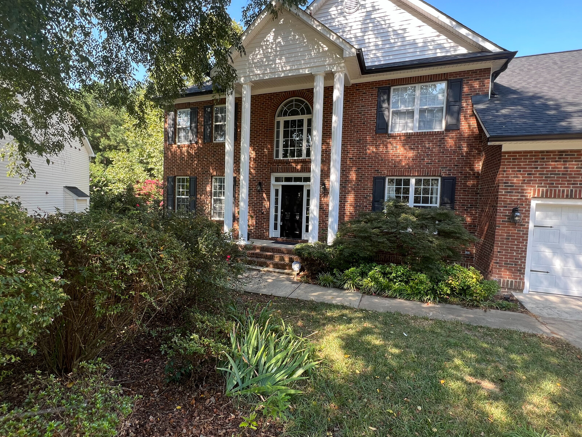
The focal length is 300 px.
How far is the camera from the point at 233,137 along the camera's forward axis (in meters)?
10.2

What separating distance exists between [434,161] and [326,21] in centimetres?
662

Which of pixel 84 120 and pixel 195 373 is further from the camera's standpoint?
pixel 84 120

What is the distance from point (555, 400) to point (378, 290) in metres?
3.99

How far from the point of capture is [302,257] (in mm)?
8414

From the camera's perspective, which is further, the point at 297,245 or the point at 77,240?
the point at 297,245

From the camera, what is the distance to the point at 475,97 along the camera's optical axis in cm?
934

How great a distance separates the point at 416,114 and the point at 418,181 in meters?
2.13

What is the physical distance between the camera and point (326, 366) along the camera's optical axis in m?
3.75

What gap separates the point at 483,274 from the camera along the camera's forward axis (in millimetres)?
8504

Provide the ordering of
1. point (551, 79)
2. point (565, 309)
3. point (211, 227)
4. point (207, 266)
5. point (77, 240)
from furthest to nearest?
1. point (551, 79)
2. point (565, 309)
3. point (211, 227)
4. point (207, 266)
5. point (77, 240)

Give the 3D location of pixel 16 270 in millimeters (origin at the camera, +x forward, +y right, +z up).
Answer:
(1794, -1756, -330)

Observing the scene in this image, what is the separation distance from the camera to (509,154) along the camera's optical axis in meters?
7.76

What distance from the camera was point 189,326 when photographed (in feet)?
11.7

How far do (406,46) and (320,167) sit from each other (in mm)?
5243

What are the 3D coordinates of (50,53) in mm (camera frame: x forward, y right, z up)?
(4549, -3910, 2661)

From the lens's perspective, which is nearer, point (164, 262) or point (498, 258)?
point (164, 262)

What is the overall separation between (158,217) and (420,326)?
4609 mm

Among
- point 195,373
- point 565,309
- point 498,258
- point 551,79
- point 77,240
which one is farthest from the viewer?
point 551,79

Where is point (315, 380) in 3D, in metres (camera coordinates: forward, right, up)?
(3.43, 0.26, -1.83)

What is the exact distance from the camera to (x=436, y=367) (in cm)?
394

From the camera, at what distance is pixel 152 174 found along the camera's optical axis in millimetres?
24231

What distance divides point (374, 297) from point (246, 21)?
281 inches
